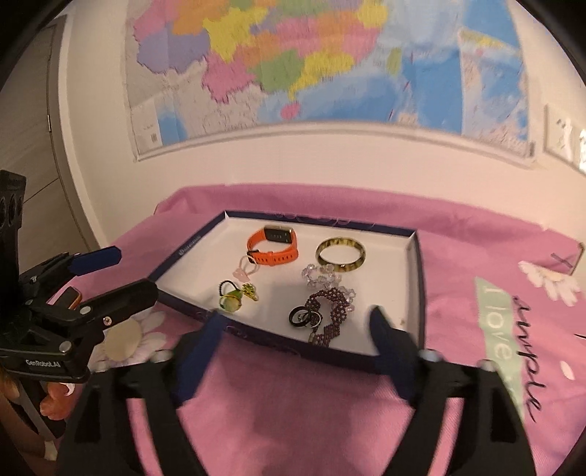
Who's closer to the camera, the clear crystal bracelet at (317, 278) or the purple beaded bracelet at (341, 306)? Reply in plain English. It's the purple beaded bracelet.
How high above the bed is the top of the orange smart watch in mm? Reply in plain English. It reaches 23 mm.
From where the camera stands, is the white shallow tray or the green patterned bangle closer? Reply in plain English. I'd say the white shallow tray.
